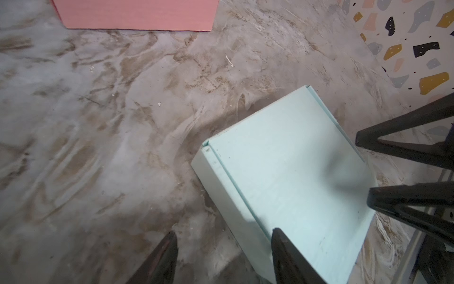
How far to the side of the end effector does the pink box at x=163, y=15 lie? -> left 6.1 cm
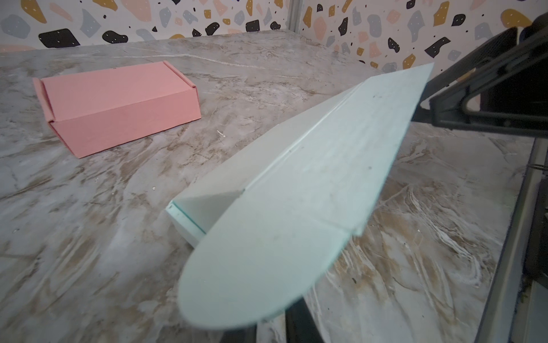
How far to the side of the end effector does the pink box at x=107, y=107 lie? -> left 17.4 cm
